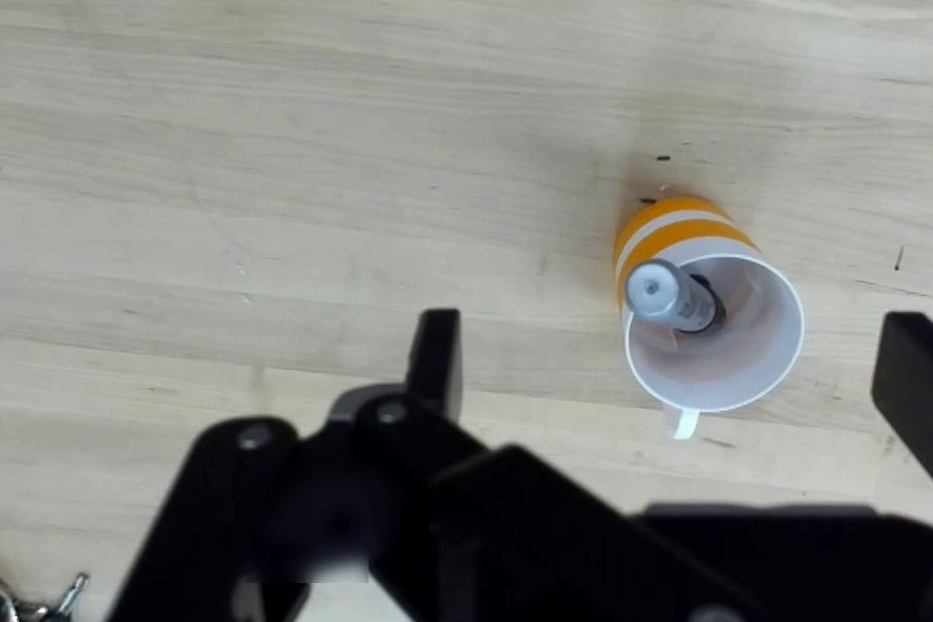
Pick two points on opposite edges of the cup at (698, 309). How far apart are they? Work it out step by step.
Physical size: about 10.3 cm
Opposite edges: (634, 213), (758, 398)
Apparent size = sqrt((758 - 634)^2 + (398 - 213)^2) = 223 px
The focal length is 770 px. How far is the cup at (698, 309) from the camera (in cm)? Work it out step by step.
Distance = focal length * physical size / apparent size = 770 * 10.3 / 223 = 35.6 cm
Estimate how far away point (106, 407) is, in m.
0.42
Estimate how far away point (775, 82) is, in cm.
35.5
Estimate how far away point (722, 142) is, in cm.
36.6
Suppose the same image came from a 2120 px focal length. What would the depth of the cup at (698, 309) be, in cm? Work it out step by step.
Distance = focal length * physical size / apparent size = 2120 * 10.3 / 223 = 97.9 cm
